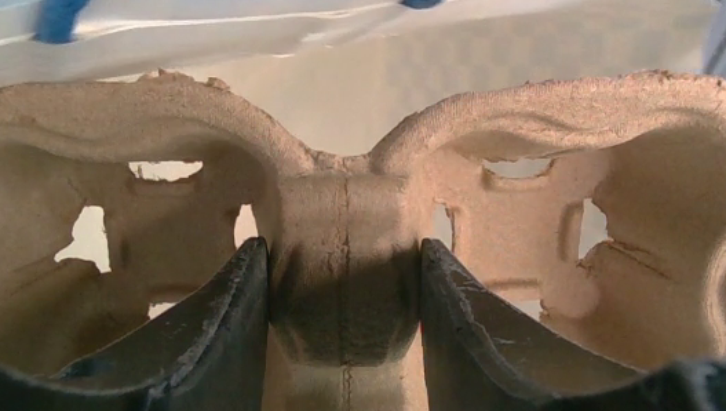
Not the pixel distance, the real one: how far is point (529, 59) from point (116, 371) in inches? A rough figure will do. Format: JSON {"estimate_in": 15}
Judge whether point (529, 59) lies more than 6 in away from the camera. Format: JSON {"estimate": true}
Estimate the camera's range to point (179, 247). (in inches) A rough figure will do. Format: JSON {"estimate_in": 7}
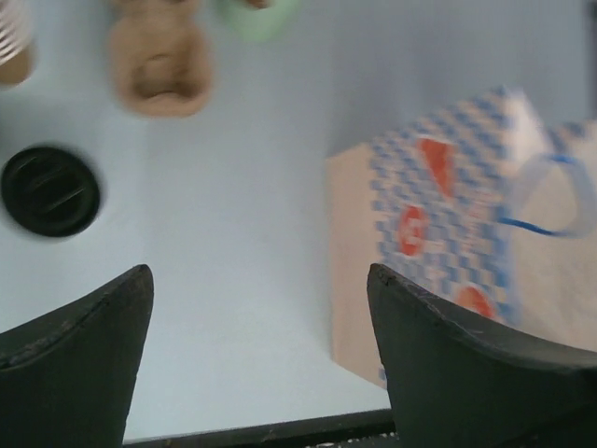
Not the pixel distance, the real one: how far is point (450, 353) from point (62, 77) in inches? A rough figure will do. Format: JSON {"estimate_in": 20}
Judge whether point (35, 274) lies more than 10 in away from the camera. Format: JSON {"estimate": true}
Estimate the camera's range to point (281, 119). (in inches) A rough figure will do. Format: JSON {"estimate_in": 21}
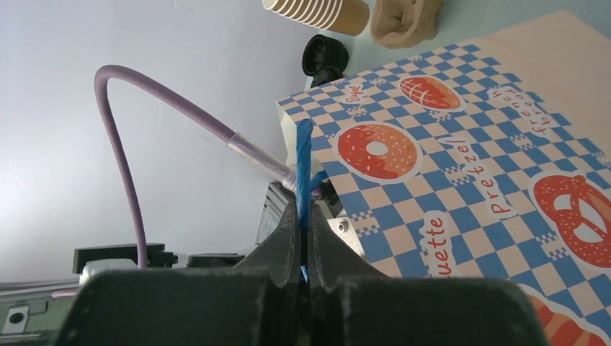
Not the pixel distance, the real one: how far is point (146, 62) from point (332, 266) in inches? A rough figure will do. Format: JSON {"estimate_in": 29}
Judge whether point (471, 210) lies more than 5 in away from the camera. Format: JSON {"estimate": true}
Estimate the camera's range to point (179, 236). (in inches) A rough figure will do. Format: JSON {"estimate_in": 34}
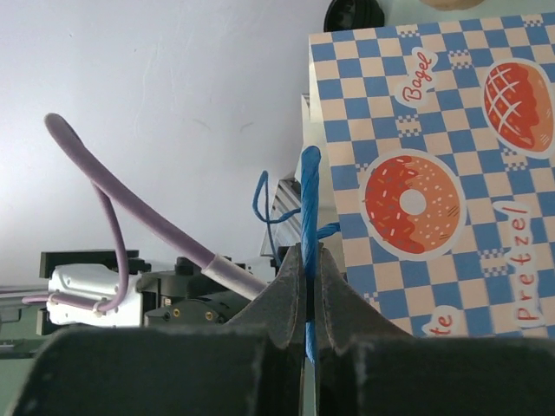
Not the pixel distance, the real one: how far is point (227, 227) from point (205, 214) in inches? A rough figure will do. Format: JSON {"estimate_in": 3}
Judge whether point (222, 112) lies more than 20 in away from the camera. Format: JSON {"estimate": true}
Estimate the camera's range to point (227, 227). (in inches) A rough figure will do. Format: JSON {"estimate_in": 37}
